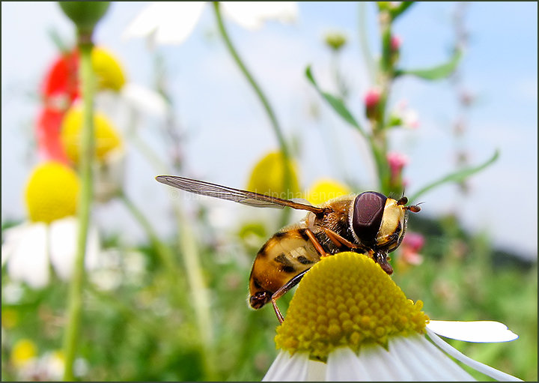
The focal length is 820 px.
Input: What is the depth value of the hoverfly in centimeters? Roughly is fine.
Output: 5
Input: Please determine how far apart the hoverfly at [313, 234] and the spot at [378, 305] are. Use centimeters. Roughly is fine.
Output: 1
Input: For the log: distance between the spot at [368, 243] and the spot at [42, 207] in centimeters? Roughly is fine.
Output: 3
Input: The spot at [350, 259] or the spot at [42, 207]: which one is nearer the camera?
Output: spot at [350, 259]
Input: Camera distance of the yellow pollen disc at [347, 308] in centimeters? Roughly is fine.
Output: 4
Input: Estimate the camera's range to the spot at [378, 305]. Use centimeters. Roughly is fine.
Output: 4
